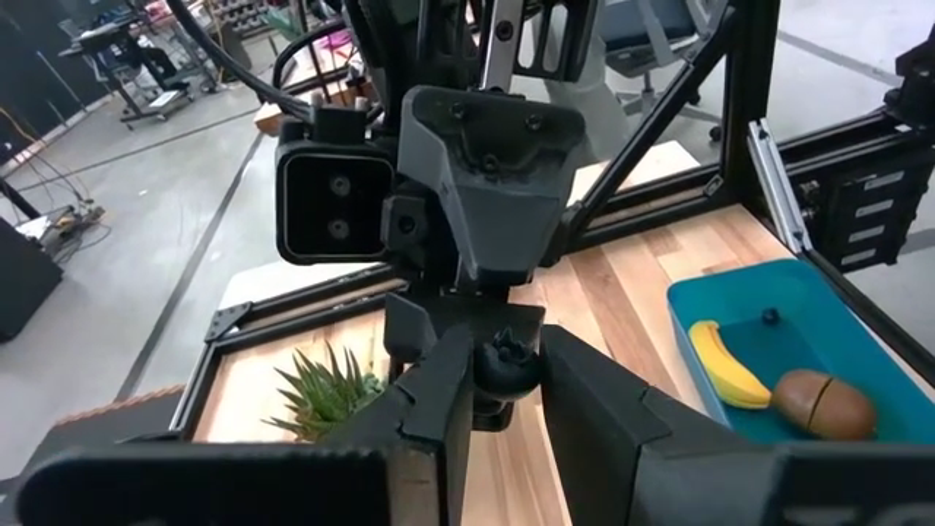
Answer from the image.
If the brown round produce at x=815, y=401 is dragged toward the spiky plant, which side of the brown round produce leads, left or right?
left
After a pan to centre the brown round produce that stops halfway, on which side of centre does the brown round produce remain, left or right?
right
